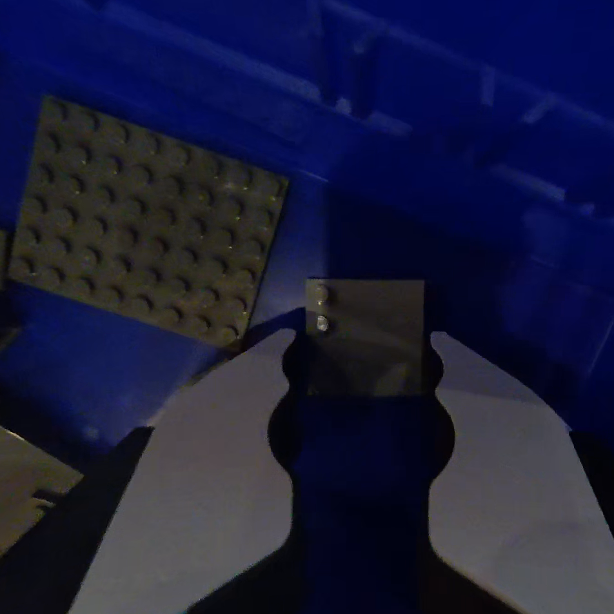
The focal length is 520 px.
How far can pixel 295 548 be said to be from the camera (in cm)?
6.9

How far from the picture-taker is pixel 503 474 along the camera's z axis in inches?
3.06

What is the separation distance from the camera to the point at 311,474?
0.497 ft

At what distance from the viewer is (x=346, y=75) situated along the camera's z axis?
0.276ft

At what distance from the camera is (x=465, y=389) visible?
0.099 m

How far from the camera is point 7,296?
0.157m

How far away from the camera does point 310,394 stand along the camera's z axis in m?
0.146

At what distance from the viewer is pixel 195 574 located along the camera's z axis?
0.066 m

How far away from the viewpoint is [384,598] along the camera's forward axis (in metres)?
0.151

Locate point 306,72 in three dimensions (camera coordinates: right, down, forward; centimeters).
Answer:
(0.1, -3.7, 9.0)
